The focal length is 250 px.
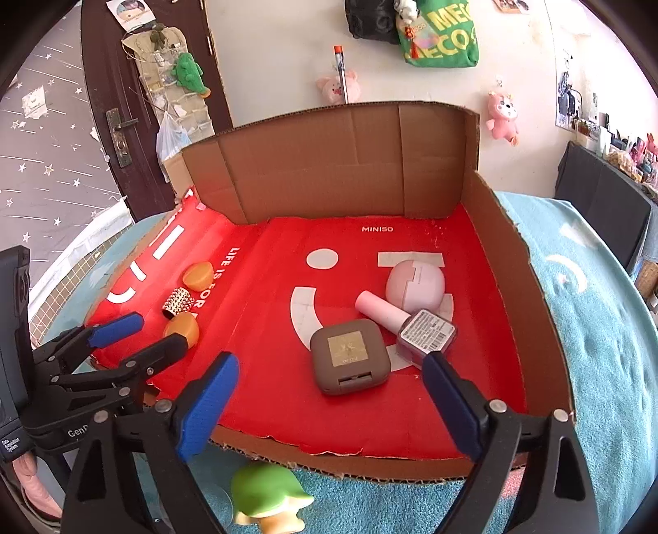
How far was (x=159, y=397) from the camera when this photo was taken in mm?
136

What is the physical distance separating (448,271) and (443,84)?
3.644ft

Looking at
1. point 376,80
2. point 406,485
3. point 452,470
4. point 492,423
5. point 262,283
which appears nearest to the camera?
point 492,423

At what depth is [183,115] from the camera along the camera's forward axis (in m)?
0.80

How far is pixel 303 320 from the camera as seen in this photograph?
0.20m

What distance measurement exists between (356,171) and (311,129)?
6.9 cm

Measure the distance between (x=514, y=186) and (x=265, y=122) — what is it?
4.347 feet

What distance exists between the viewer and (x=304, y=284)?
0.750ft

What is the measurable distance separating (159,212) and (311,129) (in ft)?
3.14

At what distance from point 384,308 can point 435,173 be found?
0.544ft

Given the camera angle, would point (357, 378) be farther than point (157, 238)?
No

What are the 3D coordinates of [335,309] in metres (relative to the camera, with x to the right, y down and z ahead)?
(0.005, 0.020, 0.204)

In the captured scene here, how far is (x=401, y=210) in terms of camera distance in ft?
0.90

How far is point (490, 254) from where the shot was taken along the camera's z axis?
0.570 feet

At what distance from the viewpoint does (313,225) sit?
0.30 m

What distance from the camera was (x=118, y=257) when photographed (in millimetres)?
381

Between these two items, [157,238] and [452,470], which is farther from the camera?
[157,238]

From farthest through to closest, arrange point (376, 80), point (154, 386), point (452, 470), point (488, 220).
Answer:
point (376, 80), point (488, 220), point (154, 386), point (452, 470)

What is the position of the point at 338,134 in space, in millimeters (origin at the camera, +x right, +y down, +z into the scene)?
(9, -157, 229)

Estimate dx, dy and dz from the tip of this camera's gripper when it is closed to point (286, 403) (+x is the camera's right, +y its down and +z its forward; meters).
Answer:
(-0.029, 0.042, 0.023)

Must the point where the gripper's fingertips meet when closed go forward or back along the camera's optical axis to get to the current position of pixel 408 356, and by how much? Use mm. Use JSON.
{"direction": "forward", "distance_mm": 28}

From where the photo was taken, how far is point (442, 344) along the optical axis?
0.471ft

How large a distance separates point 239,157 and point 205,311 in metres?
0.19

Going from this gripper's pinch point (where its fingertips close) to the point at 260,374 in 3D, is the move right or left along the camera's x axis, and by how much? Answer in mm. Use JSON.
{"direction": "left", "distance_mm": 51}

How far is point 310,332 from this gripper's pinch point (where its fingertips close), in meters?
0.06

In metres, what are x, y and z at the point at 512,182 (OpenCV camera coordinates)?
(0.946, -0.535, 0.970)

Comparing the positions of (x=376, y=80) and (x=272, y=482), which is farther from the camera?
(x=376, y=80)
